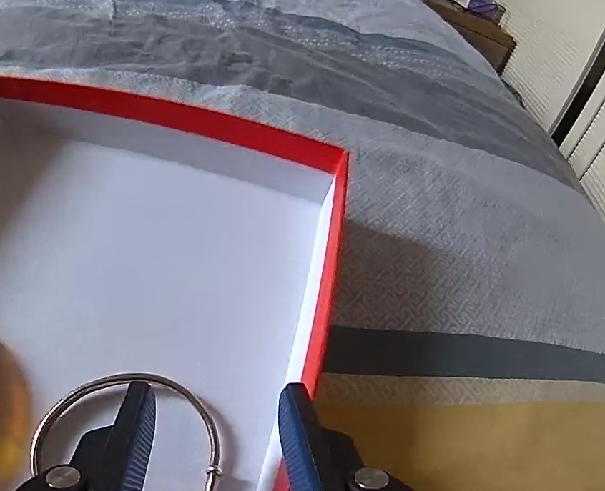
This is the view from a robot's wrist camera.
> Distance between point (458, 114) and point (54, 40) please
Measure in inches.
14.5 in
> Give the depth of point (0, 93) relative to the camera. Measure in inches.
7.8 in
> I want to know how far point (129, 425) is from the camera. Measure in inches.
3.3 in
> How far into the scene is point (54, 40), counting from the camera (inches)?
12.1 in
